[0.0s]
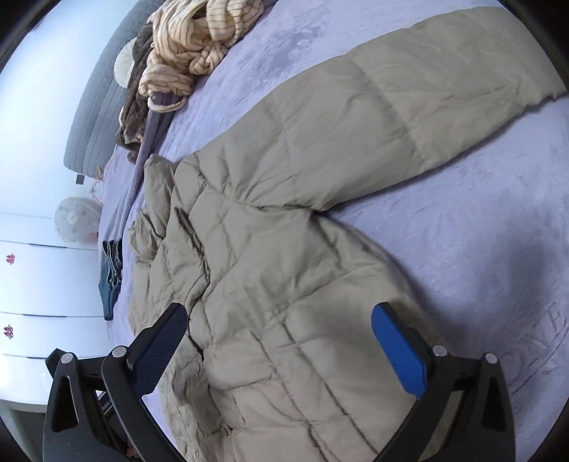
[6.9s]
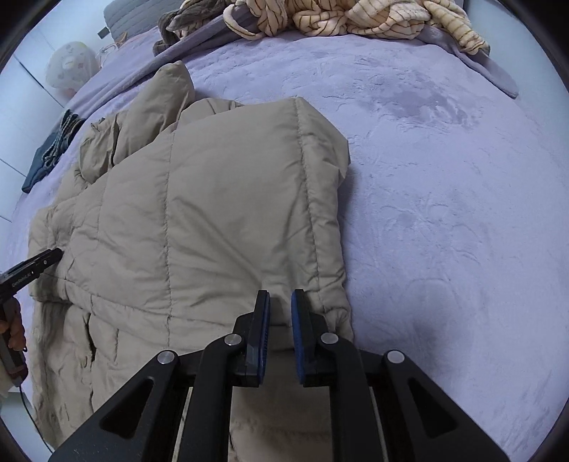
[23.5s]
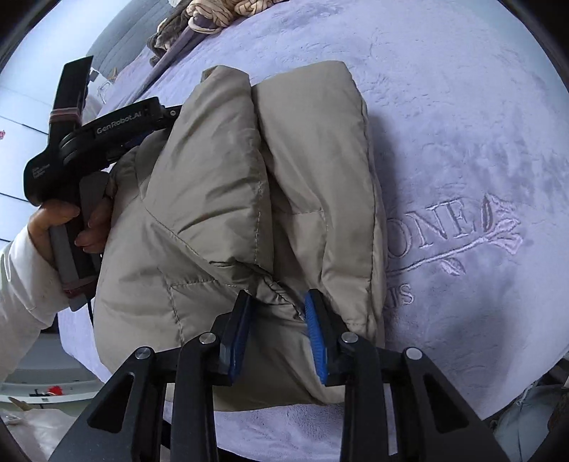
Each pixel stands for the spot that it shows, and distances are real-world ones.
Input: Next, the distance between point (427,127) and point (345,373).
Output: 21.0 cm
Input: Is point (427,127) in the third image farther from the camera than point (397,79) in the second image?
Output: No
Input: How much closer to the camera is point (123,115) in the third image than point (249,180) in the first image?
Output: 9.0 cm
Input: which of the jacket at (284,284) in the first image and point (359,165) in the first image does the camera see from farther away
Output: The jacket at (284,284) in the first image
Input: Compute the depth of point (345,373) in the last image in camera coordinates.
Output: 7.2 cm
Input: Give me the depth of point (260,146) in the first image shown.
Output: 21.1 cm
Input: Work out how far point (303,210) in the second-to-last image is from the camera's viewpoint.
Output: 11.1 cm
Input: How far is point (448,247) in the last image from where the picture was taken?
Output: 13.7 cm
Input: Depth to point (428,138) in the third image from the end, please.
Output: 12.1 cm
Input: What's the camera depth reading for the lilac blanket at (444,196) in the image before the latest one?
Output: 13.6 cm
